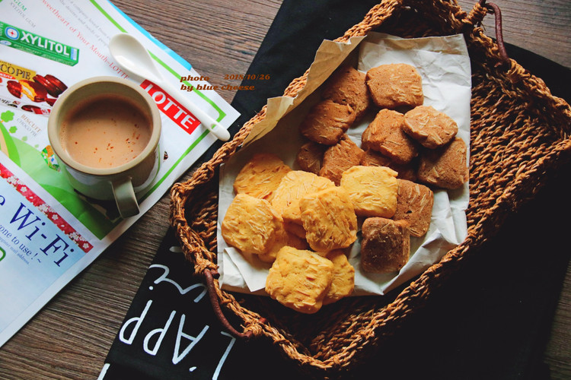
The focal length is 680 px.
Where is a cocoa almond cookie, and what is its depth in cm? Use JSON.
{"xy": [395, 86], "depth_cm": 53.3}
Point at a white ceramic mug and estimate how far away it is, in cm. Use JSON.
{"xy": [116, 172], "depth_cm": 47.5}
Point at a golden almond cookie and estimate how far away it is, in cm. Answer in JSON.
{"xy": [299, 279], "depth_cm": 48.3}
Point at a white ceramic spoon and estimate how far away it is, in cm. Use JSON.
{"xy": [150, 72], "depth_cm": 56.1}
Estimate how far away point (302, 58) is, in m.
0.58
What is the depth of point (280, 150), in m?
0.54
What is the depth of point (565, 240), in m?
0.55
